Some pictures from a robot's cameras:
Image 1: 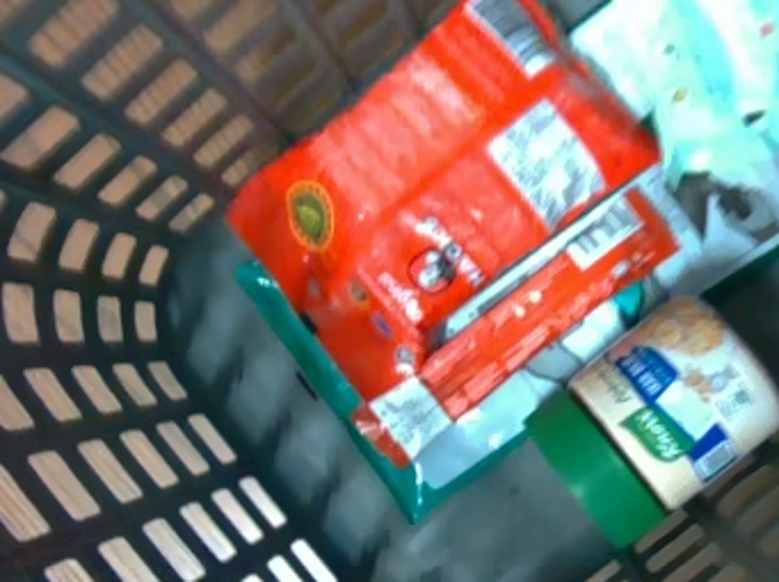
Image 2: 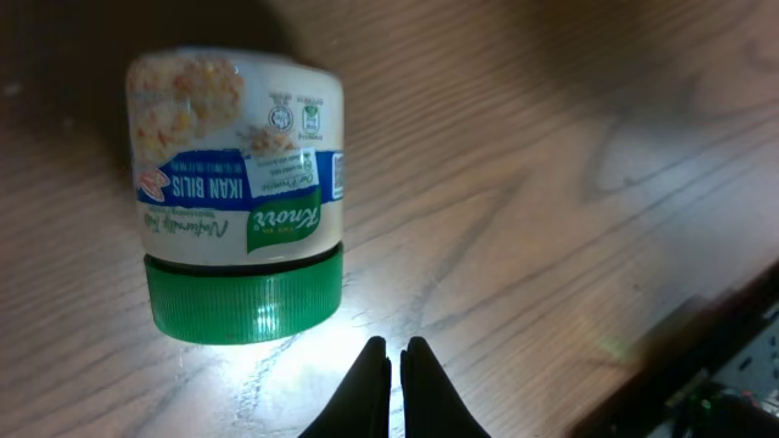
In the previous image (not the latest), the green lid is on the right.
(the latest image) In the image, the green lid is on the left.
